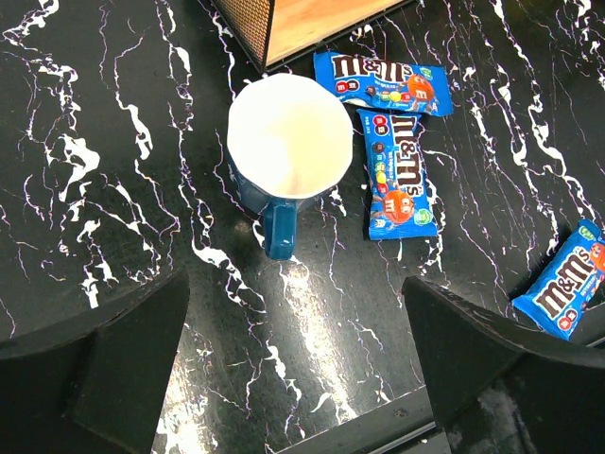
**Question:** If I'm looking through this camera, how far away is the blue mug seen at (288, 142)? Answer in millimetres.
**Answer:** 246 mm

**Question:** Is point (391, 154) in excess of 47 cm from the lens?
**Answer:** no

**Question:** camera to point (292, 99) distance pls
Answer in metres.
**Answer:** 0.245 m

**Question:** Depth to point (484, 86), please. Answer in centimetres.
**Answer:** 41.0 cm

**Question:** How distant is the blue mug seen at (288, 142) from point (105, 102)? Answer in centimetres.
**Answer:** 19.2 cm

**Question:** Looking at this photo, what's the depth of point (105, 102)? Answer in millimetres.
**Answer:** 324 mm

